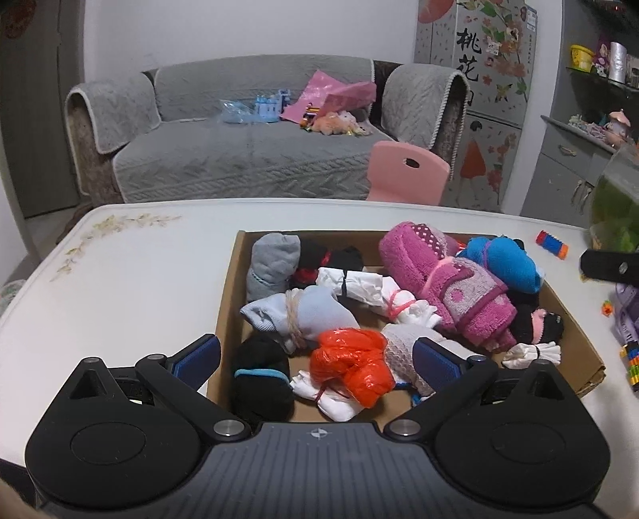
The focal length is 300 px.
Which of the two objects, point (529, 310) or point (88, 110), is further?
point (88, 110)

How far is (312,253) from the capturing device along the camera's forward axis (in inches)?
10.88

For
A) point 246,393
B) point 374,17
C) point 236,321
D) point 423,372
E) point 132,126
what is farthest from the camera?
point 374,17

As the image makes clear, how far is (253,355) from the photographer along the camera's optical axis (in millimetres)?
193

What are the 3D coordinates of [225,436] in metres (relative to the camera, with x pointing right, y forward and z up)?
(-0.020, 0.057, -0.037)

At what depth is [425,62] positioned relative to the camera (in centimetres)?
120.3

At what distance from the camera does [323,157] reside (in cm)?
100.2

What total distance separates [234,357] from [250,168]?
92.7cm

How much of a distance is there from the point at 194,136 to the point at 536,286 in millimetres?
1256

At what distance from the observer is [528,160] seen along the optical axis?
1140mm

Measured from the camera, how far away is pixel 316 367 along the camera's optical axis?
0.18 metres

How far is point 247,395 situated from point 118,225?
0.38 meters

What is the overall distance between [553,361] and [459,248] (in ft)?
0.50

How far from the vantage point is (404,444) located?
54 millimetres

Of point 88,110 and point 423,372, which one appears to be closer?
point 423,372

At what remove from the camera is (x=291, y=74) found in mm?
1258

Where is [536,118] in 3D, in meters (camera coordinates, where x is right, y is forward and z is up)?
(1.067, 1.017, 0.743)

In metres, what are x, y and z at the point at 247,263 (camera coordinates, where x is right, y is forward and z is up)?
(-0.067, 0.280, 0.007)

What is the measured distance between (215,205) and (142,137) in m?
1.03

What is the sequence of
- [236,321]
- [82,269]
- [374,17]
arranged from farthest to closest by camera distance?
[374,17] > [82,269] > [236,321]

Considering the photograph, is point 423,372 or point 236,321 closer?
point 423,372

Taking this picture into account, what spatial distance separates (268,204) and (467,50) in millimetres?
1208

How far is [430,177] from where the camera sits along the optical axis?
0.79 metres
